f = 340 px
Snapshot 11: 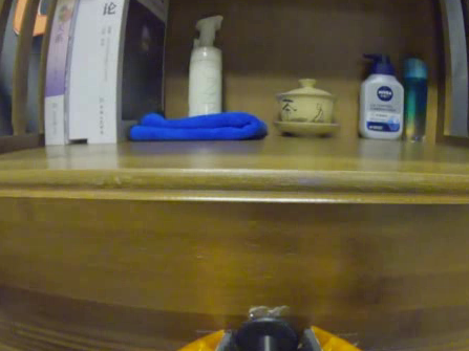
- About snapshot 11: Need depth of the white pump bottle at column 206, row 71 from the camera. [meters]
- 0.438 meters
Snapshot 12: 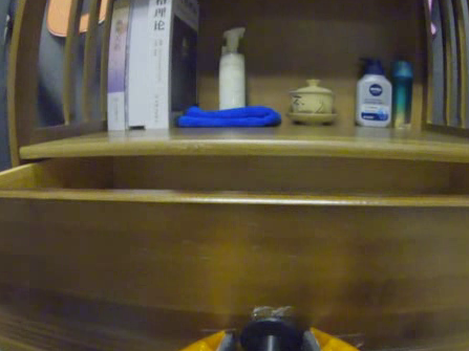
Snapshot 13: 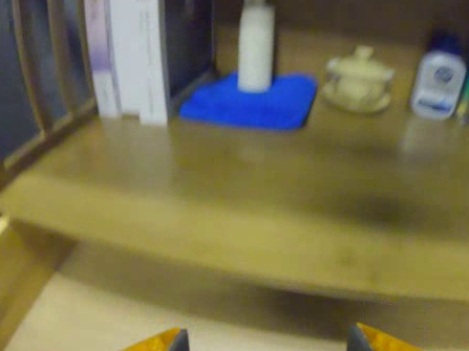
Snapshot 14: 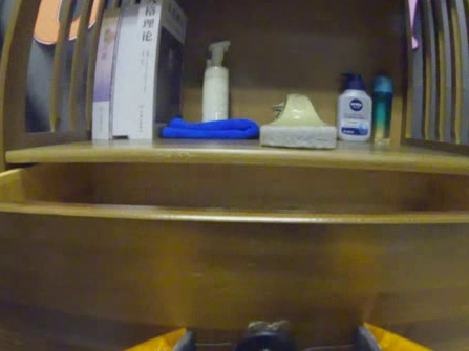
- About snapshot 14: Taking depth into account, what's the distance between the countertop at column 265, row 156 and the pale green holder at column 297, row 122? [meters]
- 0.059 meters
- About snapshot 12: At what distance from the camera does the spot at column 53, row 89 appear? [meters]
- 0.999 meters
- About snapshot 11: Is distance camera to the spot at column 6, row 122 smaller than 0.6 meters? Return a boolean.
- true
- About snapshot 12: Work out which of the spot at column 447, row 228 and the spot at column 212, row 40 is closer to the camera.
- the spot at column 447, row 228
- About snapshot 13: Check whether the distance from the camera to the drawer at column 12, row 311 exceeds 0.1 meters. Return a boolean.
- true
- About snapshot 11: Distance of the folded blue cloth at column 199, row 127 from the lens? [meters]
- 0.353 meters
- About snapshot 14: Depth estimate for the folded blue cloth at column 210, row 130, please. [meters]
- 0.484 meters
